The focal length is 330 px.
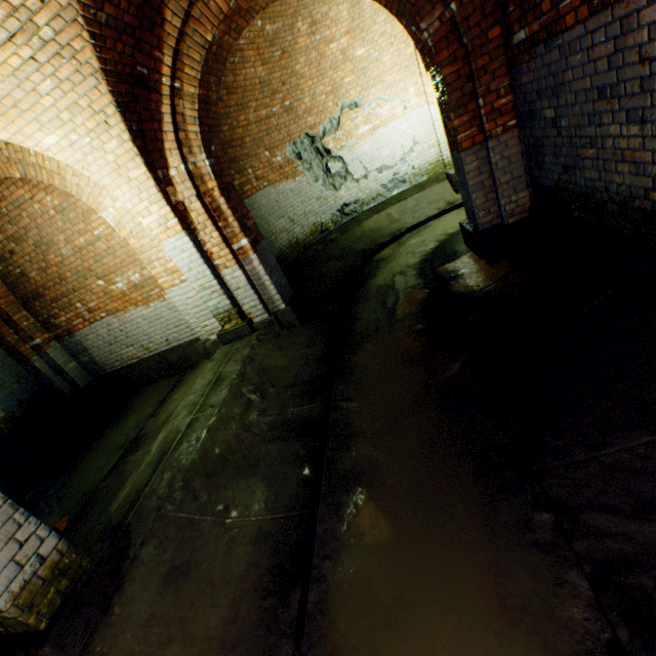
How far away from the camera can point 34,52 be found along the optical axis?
3189mm

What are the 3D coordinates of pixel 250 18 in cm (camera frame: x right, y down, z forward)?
(-99, -396, 421)

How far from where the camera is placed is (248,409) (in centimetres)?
396

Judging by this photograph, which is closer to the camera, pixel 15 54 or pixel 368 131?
pixel 15 54

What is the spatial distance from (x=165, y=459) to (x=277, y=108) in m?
7.28

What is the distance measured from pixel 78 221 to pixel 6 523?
5.03 m

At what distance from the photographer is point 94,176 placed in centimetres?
436

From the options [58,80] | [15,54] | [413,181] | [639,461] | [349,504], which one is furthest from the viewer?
[413,181]

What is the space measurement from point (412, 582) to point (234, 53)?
760 cm

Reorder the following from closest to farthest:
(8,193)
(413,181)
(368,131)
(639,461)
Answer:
(639,461) → (8,193) → (368,131) → (413,181)

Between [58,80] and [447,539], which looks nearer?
[447,539]

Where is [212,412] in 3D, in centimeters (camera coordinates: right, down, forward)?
(-137, 101, 391)

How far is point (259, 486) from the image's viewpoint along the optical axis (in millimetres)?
3025

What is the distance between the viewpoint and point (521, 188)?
4.23 meters

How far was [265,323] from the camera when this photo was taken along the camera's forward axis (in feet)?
18.1

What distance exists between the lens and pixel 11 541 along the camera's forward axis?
2.06m

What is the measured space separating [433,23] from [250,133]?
4.35 meters

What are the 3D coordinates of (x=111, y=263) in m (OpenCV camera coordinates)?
(-3.84, -1.14, 5.81)

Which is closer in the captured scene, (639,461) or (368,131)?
(639,461)

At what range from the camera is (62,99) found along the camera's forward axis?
11.9 feet

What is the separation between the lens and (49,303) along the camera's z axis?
6.37 m

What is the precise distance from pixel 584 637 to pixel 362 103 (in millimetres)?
9553

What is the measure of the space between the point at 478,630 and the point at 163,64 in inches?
233
